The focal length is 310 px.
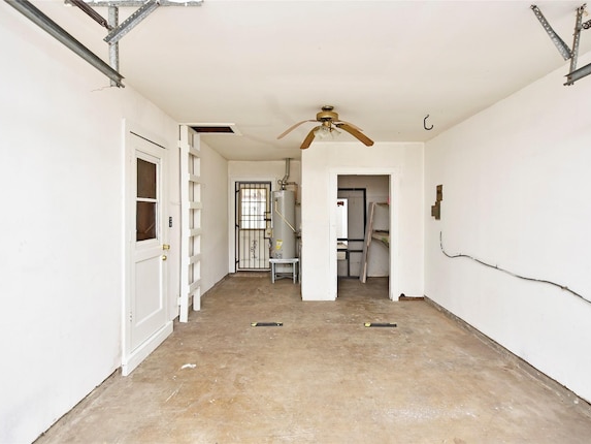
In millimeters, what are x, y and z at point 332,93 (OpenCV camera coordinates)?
(323, -1109, 2684)

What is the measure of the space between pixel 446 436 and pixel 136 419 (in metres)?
1.88

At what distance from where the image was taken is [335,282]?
184 inches

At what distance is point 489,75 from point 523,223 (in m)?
1.22

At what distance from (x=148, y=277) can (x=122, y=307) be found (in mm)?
446

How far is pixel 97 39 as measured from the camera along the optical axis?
188cm

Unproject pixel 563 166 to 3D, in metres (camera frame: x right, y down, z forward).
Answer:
(1.90, -0.39, 2.18)

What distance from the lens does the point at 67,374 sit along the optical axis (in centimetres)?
194

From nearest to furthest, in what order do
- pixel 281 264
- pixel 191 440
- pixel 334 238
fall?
1. pixel 191 440
2. pixel 334 238
3. pixel 281 264

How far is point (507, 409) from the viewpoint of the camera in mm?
2033

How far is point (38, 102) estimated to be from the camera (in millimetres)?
1718

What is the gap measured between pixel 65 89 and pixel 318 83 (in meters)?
1.70

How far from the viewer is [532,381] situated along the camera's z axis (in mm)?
2356

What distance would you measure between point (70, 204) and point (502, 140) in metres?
3.46

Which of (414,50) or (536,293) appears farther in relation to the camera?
(536,293)

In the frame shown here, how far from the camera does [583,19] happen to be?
1.65m

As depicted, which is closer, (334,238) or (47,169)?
(47,169)

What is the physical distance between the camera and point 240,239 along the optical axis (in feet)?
22.0

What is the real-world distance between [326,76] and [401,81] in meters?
0.60

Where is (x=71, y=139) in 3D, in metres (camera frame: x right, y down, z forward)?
(-1.40, -0.51, 1.97)

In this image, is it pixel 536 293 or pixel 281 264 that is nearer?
pixel 536 293

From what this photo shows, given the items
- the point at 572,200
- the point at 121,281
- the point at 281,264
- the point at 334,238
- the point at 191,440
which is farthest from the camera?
the point at 281,264

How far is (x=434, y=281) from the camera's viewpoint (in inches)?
167
